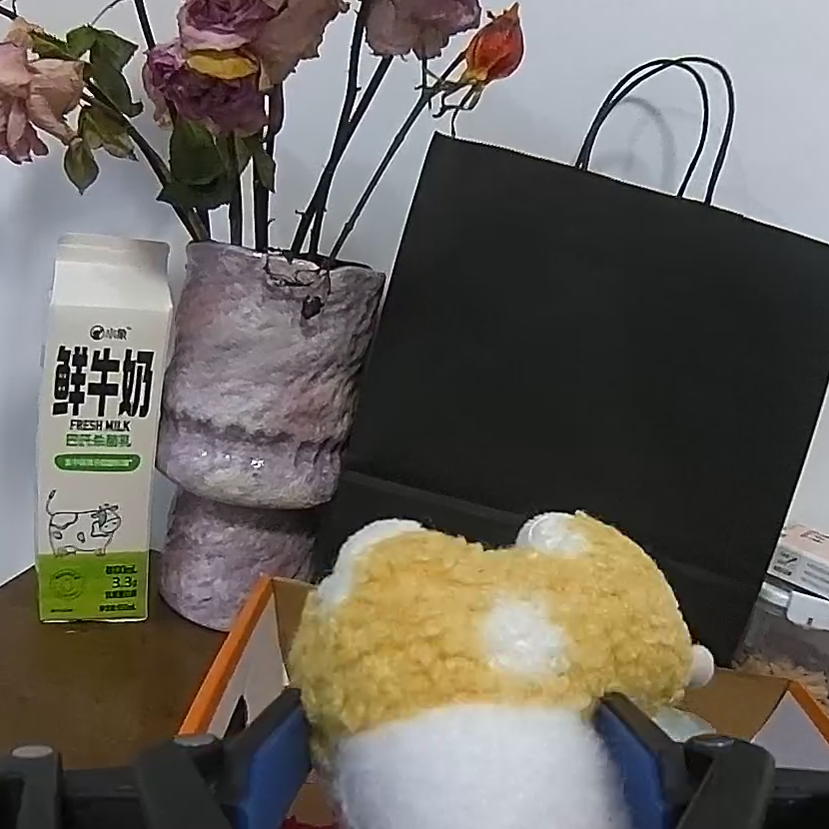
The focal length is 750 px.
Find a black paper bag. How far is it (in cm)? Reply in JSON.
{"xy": [612, 351], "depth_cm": 39.7}
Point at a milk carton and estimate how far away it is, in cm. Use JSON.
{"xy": [108, 301], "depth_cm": 37.6}
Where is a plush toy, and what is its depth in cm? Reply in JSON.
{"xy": [451, 670], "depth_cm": 13.1}
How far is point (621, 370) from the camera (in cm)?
39.9
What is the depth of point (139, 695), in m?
0.383
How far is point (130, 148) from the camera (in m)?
0.357
